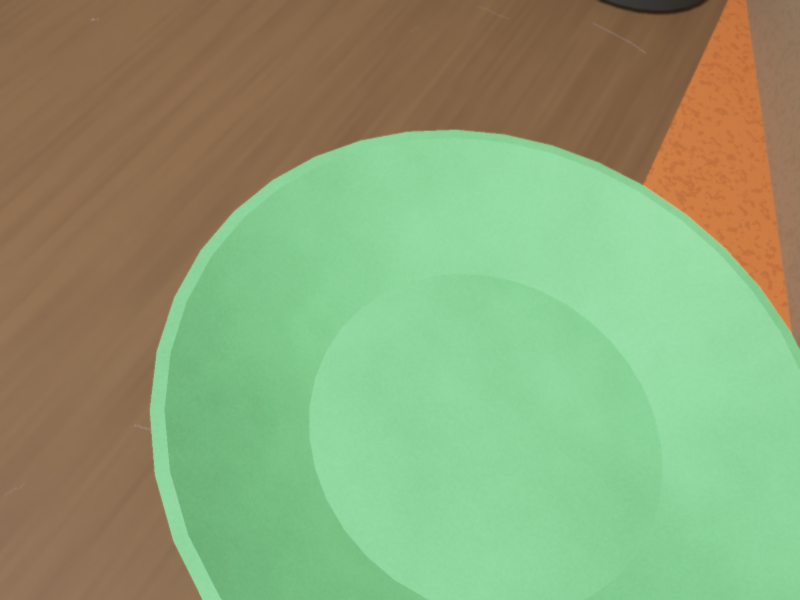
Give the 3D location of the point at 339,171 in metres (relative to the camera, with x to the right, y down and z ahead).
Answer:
(-0.016, -0.035, 0.225)

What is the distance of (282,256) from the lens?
214mm

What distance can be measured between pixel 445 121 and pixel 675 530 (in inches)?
5.71

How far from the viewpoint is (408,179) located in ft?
0.764

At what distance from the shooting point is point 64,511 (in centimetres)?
18.9

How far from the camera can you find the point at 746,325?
0.225 m

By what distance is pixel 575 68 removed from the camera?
30.1cm

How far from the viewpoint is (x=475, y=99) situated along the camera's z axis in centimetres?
28.3

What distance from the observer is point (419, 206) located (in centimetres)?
23.4

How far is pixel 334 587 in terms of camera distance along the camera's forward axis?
18.0 centimetres

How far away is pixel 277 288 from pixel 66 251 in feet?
0.198

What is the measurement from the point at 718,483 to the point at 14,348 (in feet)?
0.589

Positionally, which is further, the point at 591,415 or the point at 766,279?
the point at 766,279

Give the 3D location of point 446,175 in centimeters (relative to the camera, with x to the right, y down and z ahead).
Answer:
(1.3, -3.5, 23.6)

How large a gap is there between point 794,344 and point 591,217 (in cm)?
6.4

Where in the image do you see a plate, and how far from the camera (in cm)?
[475,389], 21.8 cm

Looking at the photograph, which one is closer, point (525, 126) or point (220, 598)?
point (220, 598)

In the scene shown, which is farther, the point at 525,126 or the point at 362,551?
the point at 525,126
